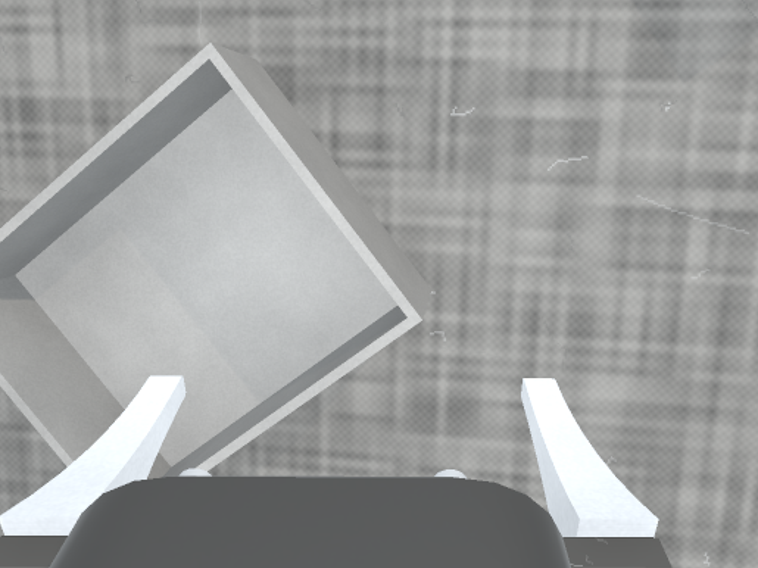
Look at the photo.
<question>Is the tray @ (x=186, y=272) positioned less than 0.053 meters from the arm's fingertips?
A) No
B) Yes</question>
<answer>A</answer>
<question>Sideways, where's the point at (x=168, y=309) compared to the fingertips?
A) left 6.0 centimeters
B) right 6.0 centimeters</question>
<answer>A</answer>
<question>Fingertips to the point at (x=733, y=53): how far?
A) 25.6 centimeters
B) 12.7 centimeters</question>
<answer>B</answer>
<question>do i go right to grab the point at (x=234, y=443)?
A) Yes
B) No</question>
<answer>B</answer>
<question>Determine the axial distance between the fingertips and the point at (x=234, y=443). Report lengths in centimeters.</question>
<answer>1.2 centimeters</answer>
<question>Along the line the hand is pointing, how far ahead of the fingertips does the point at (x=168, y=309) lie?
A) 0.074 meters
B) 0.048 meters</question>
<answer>B</answer>
